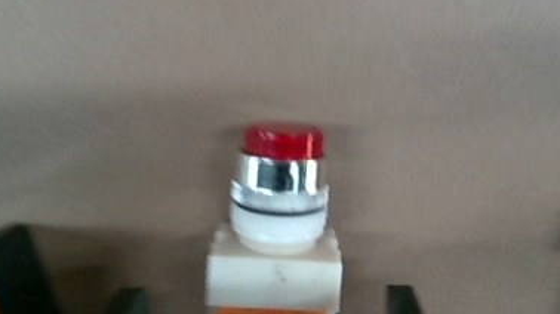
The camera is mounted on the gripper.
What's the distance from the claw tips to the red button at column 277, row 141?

The red button at column 277, row 141 is located 5.0 cm from the end effector's fingertips.

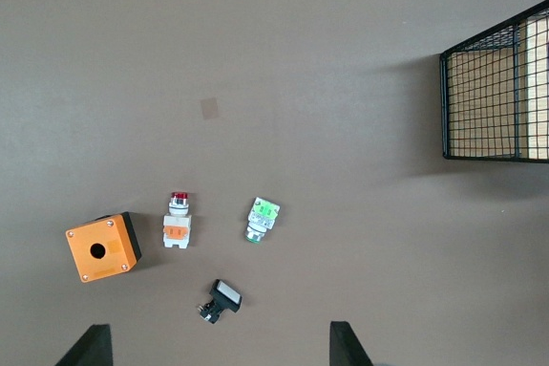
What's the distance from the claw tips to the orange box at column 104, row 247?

The orange box at column 104, row 247 is located 40.2 cm from the end effector's fingertips.

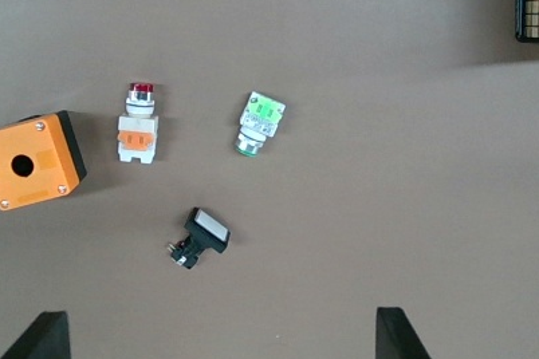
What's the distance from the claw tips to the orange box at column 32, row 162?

The orange box at column 32, row 162 is located 40.1 cm from the end effector's fingertips.

